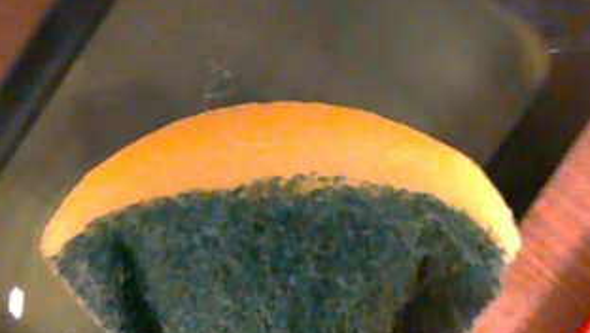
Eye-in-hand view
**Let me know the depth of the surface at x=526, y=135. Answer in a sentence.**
The depth is 26.4 centimeters.

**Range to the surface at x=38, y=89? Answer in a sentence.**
That's 24.4 centimeters.

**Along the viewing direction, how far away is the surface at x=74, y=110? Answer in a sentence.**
It's roughly 25.4 centimeters from the lens.

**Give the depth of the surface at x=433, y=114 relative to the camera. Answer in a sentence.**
The camera is 27.0 centimeters from the surface at x=433, y=114.

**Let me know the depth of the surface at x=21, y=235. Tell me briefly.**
Maybe 25.6 centimeters.

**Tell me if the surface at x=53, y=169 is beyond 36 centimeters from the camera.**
no

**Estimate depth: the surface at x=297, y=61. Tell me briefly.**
Estimated at 26.2 centimeters.

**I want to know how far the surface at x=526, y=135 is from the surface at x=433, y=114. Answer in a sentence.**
It's about 4.0 centimeters.

